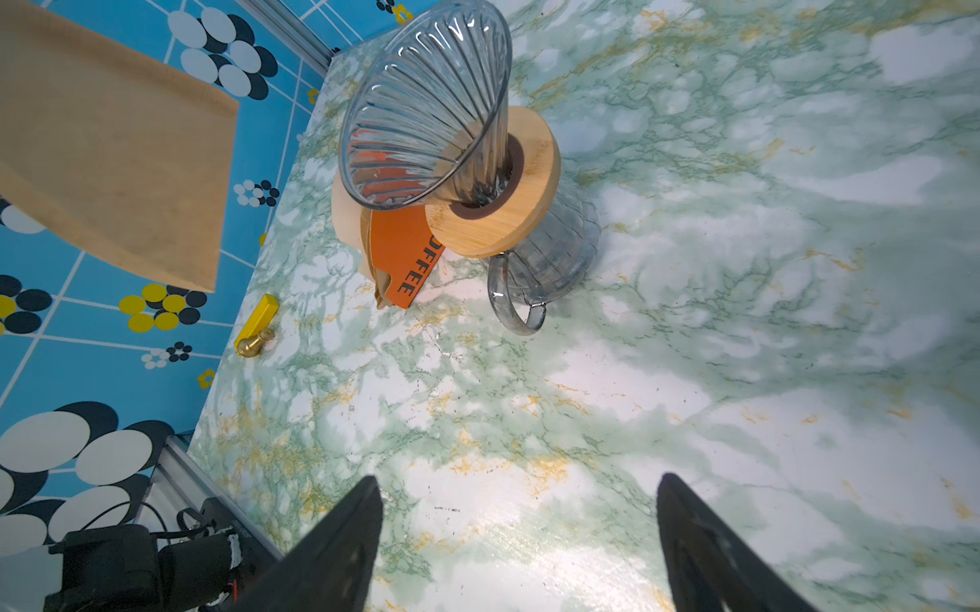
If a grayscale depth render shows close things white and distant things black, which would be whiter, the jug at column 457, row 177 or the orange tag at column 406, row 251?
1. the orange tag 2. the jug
2
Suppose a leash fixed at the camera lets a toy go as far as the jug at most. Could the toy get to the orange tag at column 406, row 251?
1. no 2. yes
1
